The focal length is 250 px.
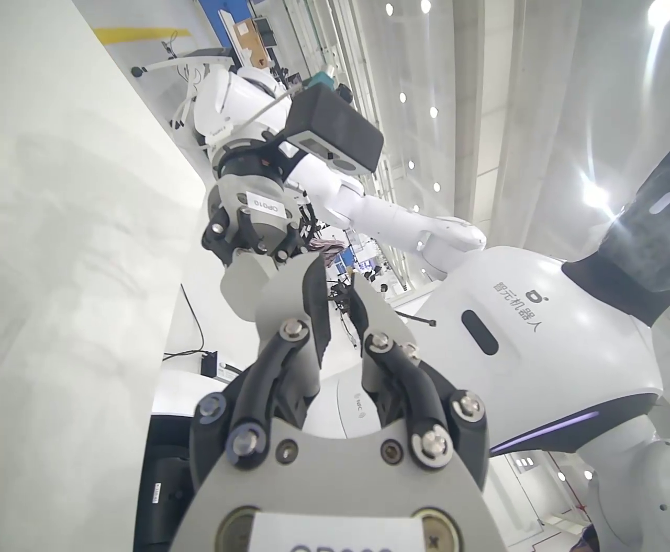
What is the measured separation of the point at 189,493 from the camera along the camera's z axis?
602 mm

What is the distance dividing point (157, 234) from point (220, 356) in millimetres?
1080

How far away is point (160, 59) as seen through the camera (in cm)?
218.5

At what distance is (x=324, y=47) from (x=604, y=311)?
21.119 ft

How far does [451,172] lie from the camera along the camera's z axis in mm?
5257

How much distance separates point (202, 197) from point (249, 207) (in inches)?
19.45

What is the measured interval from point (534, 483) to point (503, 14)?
25.197 ft

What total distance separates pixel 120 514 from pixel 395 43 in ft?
21.022

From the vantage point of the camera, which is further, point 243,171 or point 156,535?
point 156,535

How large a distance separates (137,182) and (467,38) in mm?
5192

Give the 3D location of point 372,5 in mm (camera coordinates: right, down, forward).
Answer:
(560, -4949, 4234)

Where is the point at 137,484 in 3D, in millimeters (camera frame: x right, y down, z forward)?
(-194, 199, 219)

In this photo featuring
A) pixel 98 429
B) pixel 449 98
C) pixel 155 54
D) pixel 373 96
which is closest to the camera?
pixel 98 429

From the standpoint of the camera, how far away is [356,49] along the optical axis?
4.733m

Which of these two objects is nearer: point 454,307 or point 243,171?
point 243,171

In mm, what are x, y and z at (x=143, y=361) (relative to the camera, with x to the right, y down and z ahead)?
(-234, 102, 284)

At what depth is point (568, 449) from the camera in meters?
0.294

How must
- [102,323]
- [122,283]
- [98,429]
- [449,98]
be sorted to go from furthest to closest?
[449,98] → [122,283] → [102,323] → [98,429]

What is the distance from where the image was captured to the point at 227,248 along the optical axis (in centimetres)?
18.5

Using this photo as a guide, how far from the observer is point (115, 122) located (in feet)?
1.284

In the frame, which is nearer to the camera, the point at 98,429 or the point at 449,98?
the point at 98,429

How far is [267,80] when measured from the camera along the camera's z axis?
0.890 ft

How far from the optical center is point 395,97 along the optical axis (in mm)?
5277
